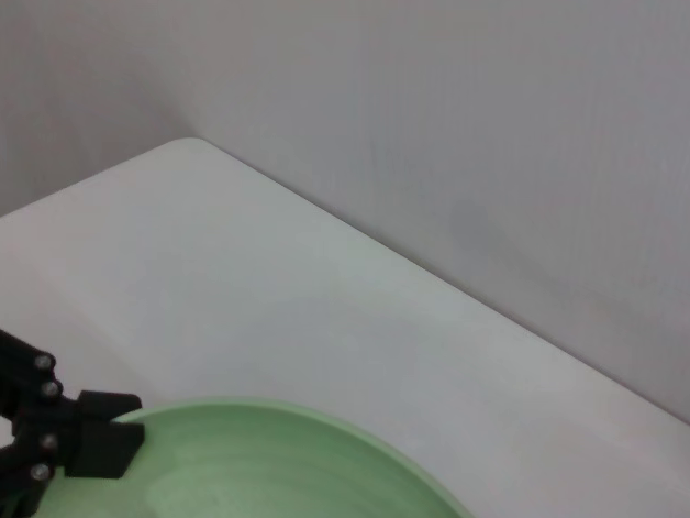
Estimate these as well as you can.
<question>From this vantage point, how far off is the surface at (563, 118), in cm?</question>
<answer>36</answer>
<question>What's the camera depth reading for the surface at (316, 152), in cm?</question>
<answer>55</answer>
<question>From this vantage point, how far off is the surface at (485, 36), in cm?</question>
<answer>37</answer>
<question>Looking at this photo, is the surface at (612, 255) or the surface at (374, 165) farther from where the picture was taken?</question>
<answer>surface at (374, 165)</answer>
